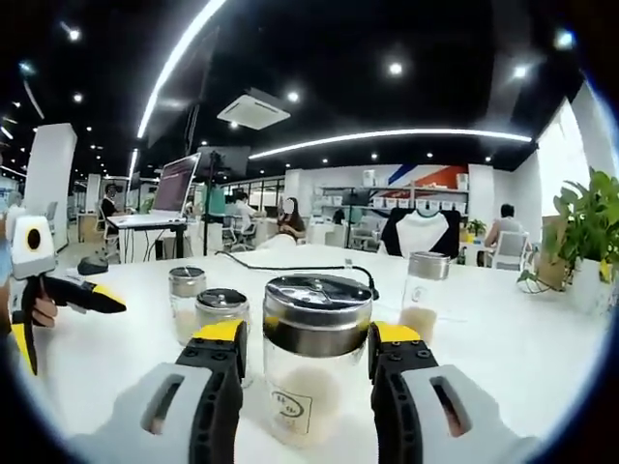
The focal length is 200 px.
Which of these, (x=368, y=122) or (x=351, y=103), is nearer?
(x=351, y=103)

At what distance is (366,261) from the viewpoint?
2.507 feet

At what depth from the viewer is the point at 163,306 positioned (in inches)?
10.07

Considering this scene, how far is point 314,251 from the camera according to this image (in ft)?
3.028

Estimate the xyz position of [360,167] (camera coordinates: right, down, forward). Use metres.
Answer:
(1.413, -1.732, 5.191)

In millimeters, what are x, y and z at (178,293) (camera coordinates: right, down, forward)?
(-134, 64, 174)

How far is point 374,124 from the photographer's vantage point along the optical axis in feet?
11.424

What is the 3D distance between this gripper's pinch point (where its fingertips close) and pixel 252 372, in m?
0.115

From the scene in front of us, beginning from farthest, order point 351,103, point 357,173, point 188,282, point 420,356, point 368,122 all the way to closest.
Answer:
1. point 357,173
2. point 368,122
3. point 351,103
4. point 188,282
5. point 420,356

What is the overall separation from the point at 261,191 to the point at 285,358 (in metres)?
6.029

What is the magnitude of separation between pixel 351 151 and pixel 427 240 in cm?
474.5

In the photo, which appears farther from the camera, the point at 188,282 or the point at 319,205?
the point at 319,205

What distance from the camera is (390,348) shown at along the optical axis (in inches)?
2.86

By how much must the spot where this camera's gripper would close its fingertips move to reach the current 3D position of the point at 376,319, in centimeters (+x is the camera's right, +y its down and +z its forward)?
(10.0, 8.6, 16.8)

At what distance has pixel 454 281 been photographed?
0.486 meters

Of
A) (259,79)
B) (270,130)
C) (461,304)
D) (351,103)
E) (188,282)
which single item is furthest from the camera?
(270,130)

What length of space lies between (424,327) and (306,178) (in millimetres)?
5624

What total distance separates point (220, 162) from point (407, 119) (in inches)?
130.16

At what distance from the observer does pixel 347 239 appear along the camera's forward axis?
12.921 feet

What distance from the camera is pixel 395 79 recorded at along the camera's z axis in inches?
81.23

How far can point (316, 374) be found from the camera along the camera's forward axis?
0.078 m

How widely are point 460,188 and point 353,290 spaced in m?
4.954

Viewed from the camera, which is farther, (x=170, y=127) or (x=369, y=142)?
(x=369, y=142)

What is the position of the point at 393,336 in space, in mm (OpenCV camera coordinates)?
(40, 49, 81)

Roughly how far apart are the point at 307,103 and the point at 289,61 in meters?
1.102

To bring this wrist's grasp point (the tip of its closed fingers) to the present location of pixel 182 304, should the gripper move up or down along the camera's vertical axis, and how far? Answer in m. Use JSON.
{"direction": "down", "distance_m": 0.020}

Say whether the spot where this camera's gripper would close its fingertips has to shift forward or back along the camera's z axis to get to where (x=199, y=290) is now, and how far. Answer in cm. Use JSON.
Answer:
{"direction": "forward", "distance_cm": 5.9}
